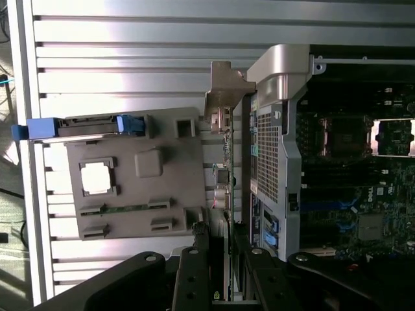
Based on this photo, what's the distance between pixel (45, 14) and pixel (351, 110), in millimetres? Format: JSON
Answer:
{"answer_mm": 522}
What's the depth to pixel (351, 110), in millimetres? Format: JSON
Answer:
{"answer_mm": 427}
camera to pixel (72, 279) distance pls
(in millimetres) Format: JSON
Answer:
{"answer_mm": 443}
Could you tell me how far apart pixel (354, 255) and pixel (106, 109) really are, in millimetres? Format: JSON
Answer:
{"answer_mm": 502}
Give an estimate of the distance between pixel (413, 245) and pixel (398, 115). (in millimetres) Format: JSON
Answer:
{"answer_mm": 240}
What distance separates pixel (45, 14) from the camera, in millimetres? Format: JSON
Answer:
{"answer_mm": 401}
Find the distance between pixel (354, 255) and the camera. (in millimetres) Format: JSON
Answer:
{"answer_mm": 454}
